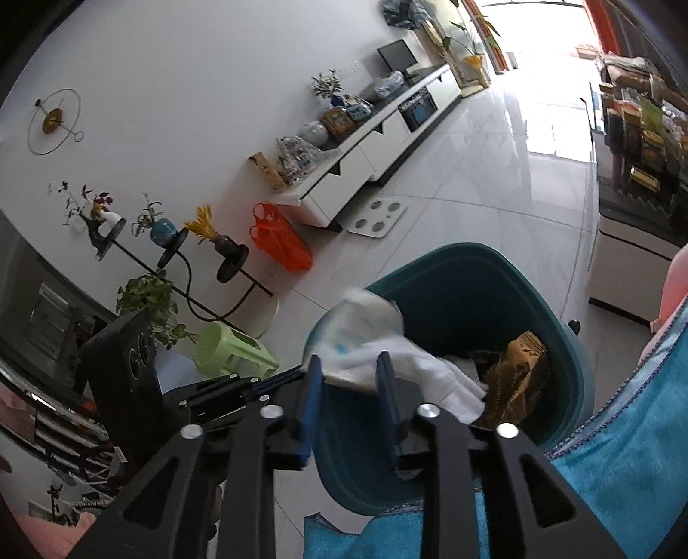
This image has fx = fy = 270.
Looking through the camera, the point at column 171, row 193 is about 109.5 cm away.
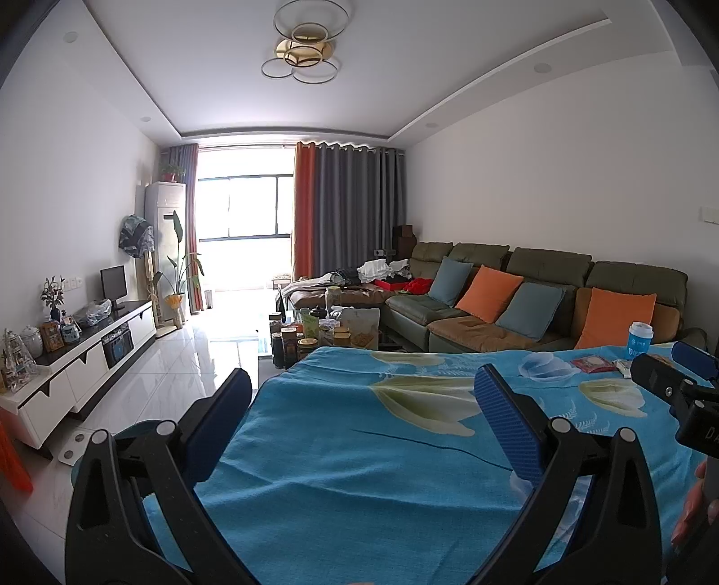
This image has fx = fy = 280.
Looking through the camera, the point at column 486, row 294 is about 176.2 cm away.
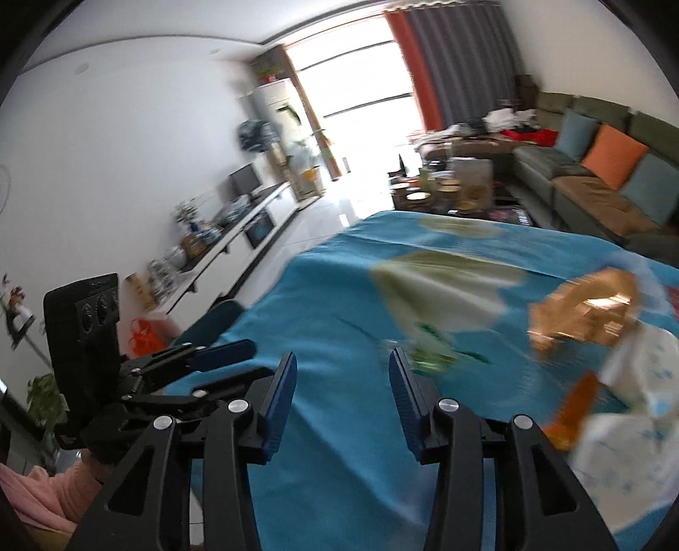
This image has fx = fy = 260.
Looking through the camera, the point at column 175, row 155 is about 165.8 cm away.
